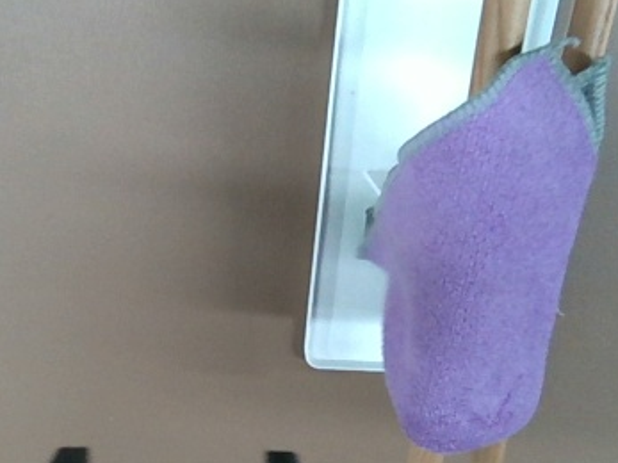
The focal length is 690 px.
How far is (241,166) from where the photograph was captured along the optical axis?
14.86 inches

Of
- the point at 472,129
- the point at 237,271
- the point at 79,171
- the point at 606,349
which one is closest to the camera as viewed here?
the point at 472,129

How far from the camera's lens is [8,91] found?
347mm

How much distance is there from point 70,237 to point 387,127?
186mm

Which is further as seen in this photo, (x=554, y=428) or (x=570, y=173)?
(x=554, y=428)

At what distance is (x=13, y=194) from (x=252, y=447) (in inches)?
8.70

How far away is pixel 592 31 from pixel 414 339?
0.432ft

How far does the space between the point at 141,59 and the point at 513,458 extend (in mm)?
348

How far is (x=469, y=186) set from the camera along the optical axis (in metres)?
0.25

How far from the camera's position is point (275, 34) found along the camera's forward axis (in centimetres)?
35.4

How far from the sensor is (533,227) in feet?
0.87

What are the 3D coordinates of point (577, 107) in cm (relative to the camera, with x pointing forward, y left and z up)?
(25.4, -9.2, 4.3)

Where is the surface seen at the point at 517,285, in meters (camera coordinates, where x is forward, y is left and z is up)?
(0.274, -0.078, -0.021)

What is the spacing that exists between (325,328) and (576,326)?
15.3cm

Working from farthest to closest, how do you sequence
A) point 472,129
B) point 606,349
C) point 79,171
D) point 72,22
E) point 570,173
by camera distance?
point 606,349 > point 79,171 > point 72,22 > point 570,173 > point 472,129

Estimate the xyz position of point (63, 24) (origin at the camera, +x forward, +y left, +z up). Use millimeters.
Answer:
(339, 124, 105)

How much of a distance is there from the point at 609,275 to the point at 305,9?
236 mm

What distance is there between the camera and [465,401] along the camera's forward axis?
285 mm

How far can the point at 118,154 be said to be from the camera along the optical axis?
367mm

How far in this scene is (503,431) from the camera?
29.9 cm

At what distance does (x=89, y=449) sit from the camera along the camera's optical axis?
43.4 cm

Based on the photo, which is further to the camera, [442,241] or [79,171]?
[79,171]

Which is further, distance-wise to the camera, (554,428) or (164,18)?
(554,428)
